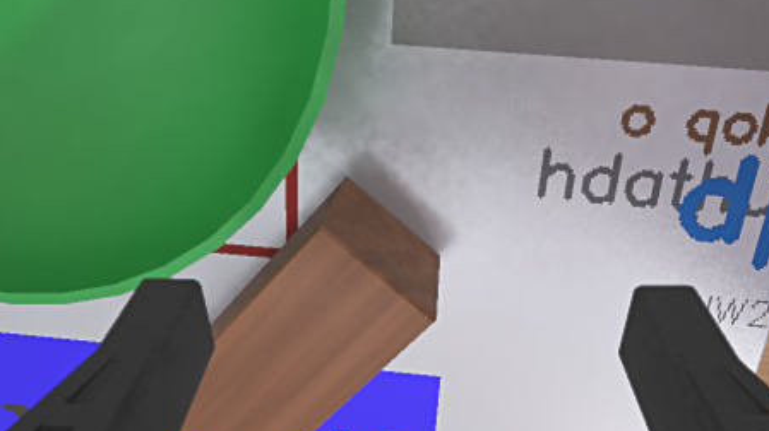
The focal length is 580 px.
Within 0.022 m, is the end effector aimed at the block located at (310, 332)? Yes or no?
no

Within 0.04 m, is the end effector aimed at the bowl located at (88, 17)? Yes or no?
no

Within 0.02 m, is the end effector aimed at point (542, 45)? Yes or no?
no

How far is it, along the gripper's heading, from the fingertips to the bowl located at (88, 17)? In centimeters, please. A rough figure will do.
Roughly 8 cm ahead of the tips.

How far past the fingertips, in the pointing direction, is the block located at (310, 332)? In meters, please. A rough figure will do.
Around 0.03 m forward.

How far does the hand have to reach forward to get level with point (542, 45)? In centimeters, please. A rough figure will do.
Something like 8 cm.

